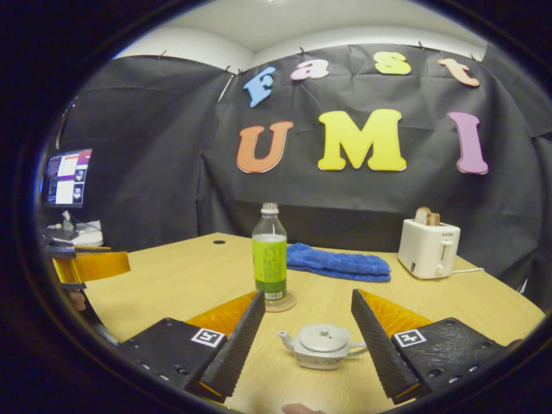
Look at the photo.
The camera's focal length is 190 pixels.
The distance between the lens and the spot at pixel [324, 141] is 0.743 metres.
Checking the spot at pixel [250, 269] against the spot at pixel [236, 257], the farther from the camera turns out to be the spot at pixel [236, 257].
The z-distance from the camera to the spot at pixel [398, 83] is 0.544 metres.
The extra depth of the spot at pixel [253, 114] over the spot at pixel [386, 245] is 0.397 metres.
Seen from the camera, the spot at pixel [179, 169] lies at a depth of 0.990 metres.
